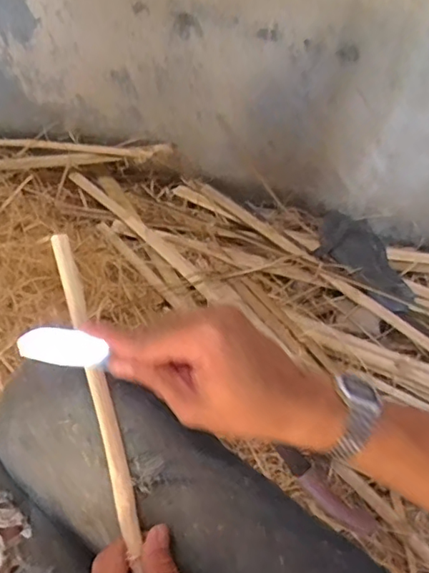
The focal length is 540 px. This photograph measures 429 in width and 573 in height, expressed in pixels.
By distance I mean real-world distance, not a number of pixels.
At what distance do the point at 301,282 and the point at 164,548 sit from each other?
0.761 metres

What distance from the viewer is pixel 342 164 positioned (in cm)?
107.8

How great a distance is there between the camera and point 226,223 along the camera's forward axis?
1113 millimetres

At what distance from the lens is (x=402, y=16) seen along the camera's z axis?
0.867m

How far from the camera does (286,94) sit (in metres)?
1.007

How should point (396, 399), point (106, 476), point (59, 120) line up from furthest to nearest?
point (59, 120)
point (396, 399)
point (106, 476)

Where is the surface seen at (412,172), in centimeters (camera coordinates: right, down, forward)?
(37.9, -21.5, 107.0)

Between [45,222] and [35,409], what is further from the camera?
[45,222]

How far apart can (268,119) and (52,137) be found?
0.469 metres

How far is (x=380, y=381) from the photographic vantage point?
97.1 cm

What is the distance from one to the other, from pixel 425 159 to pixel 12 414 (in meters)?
0.920

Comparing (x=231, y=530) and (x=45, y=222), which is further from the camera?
(x=45, y=222)

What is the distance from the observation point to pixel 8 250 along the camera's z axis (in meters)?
0.986

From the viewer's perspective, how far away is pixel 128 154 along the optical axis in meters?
1.124

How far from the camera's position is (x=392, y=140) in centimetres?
102.8

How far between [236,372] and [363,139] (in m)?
0.815

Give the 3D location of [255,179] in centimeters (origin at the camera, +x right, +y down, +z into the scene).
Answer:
(8.3, -21.6, 113.2)

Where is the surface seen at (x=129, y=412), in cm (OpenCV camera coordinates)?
(-5.9, 8.8, 37.1)

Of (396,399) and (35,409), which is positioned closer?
(35,409)

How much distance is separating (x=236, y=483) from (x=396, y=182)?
0.858m

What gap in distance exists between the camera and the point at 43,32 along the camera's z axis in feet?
3.351

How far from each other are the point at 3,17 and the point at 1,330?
0.571 metres

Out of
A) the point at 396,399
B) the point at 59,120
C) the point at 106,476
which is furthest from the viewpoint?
the point at 59,120
